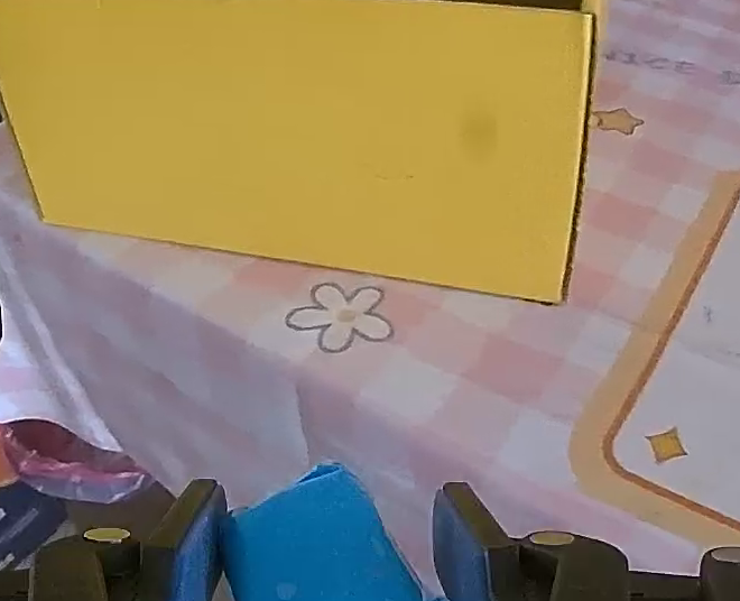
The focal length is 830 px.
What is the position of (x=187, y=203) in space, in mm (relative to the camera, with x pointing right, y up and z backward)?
(-73, 39, -331)

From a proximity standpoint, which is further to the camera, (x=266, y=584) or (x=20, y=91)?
(x=20, y=91)

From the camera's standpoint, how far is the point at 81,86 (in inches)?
11.96

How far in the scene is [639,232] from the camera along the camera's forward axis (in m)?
0.342

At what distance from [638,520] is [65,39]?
26.1 cm

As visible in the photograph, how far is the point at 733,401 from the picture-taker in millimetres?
272

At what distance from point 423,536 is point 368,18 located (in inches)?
7.04

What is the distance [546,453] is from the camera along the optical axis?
26.3 centimetres

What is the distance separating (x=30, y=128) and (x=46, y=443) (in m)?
0.566

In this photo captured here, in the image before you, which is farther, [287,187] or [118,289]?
[118,289]

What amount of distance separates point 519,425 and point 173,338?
15.0 centimetres

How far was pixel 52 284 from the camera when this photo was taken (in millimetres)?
402

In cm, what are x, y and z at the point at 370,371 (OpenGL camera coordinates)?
(0.0, -2.5, -29.3)

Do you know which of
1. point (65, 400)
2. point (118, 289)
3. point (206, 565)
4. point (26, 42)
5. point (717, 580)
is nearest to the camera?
point (717, 580)

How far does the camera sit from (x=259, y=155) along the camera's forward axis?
302 mm

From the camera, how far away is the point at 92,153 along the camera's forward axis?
0.327 metres

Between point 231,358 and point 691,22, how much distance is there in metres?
0.380

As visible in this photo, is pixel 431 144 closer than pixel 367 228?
Yes

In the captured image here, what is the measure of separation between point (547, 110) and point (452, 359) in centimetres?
9.3

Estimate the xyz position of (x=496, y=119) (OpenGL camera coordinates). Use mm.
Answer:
(41, 58, -264)

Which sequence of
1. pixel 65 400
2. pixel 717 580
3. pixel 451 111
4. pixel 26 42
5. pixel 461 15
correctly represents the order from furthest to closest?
1. pixel 65 400
2. pixel 26 42
3. pixel 451 111
4. pixel 461 15
5. pixel 717 580

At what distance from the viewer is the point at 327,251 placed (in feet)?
1.070

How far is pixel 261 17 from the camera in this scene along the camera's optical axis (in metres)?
0.262
